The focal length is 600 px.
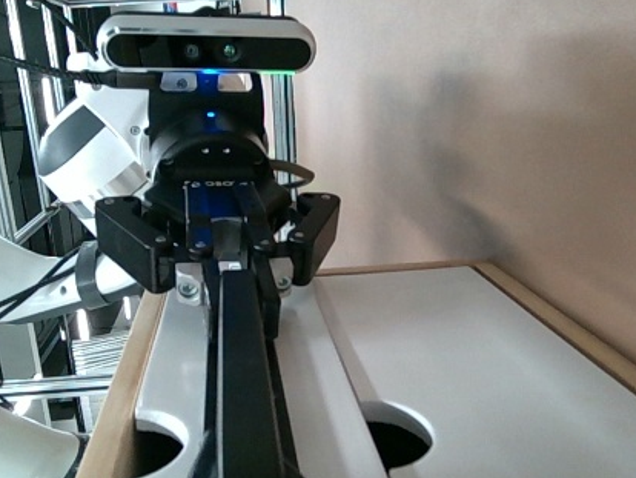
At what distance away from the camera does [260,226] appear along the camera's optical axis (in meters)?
0.244

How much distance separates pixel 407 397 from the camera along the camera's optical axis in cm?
21.1

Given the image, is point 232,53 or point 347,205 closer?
point 232,53

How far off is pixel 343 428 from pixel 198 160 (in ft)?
0.492

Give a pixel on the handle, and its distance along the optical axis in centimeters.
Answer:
[238, 341], 16.8 centimeters

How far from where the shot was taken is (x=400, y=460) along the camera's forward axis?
18.9cm

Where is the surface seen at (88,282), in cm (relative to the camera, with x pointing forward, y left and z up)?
(47.7, 18.8, -3.5)

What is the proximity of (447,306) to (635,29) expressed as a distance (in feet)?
0.455

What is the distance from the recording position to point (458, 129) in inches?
15.70

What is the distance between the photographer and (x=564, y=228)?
0.281m

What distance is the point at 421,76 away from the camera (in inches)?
18.31

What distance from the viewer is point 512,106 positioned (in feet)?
1.058

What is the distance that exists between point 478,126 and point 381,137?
0.748 ft

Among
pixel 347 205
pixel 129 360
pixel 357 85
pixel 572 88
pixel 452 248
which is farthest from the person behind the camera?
pixel 347 205

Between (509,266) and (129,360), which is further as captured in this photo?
(509,266)

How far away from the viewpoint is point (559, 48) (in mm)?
275

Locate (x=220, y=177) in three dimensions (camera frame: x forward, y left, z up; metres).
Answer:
(0.286, 0.047, 0.030)

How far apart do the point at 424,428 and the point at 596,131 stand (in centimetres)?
14.5
